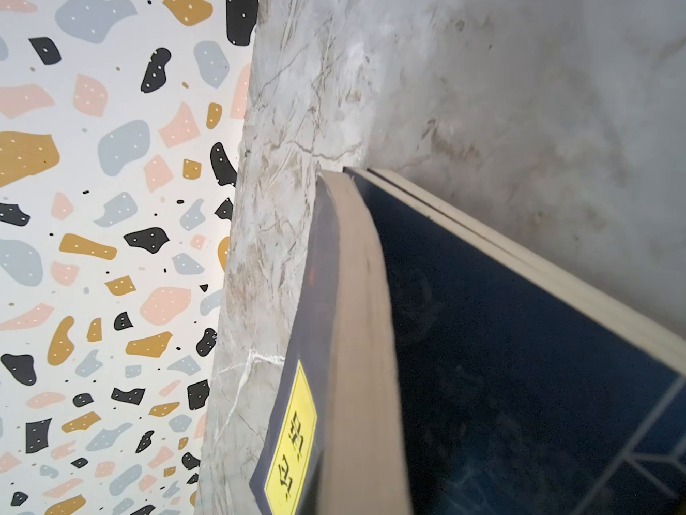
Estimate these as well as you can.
forward distance from fingertips along the approach axis to the yellow label: 5 cm
end effector lateral offset to the yellow label: left 3 cm
